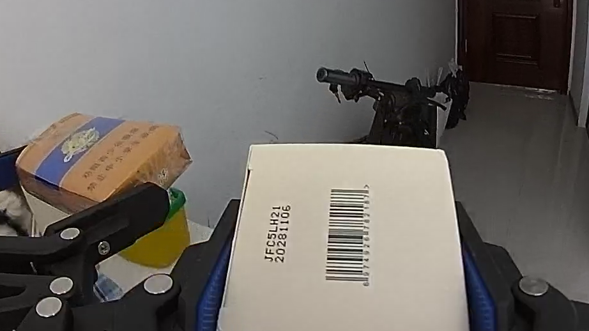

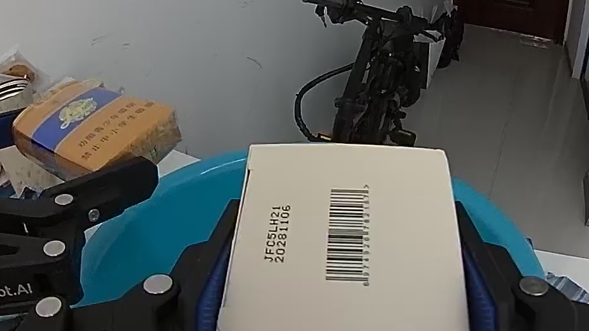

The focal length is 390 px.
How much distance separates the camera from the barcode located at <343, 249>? 0.089m
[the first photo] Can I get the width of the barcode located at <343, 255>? 0.010m
